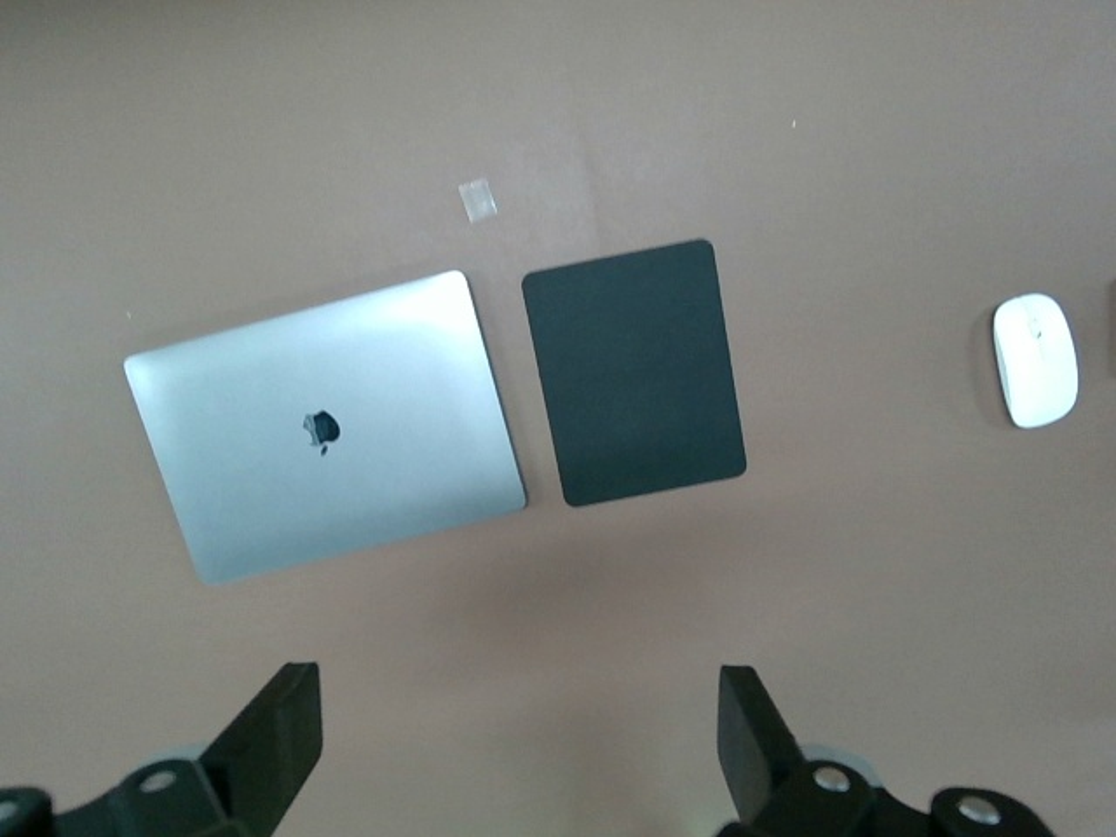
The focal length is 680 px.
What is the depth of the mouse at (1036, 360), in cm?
58.0
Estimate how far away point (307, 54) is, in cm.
53.8
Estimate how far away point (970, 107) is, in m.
0.545
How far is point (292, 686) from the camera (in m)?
0.137
